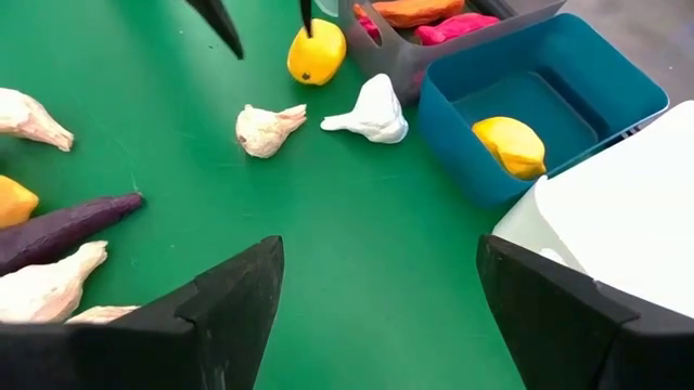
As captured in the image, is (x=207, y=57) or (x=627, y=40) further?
(x=627, y=40)

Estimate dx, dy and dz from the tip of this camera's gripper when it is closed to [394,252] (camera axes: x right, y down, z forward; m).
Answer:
(0.028, 0.030, 0.178)

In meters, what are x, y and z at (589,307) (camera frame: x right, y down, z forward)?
(0.044, 0.021, 0.063)

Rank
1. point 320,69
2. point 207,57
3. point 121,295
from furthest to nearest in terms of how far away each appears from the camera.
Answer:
point 207,57, point 320,69, point 121,295

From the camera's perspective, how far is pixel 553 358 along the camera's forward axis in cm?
7.4

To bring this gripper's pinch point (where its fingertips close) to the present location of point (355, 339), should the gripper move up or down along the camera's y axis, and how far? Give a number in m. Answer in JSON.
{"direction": "down", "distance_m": 0.088}

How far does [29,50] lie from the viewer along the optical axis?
346 millimetres

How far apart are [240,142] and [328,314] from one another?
0.516 ft

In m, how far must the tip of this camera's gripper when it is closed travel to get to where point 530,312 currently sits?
0.044

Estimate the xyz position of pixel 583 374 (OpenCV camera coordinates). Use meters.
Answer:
(0.045, 0.034, 0.066)

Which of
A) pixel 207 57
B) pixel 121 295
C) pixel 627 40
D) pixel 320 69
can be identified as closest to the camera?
pixel 121 295

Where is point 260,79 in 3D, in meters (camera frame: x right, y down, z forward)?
(-0.088, -0.116, 0.355)

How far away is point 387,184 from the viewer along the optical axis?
31.5 centimetres

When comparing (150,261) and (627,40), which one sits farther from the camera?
(627,40)

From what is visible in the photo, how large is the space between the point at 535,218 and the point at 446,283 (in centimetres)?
8.6

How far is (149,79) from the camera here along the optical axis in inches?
13.50

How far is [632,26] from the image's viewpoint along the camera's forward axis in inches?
71.09

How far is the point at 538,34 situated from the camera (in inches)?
13.68

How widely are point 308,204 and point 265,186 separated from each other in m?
0.041

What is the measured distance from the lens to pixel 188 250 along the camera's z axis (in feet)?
0.891

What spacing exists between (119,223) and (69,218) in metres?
0.032

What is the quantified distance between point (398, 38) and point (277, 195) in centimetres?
16.3

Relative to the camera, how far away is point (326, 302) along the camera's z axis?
0.264 m

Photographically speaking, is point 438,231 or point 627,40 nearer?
point 438,231

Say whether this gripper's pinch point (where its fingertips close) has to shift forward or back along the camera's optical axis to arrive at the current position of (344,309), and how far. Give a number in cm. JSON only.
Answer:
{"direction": "forward", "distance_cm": 15.4}

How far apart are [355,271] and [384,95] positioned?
0.147 metres

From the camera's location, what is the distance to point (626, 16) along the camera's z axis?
183.9 centimetres
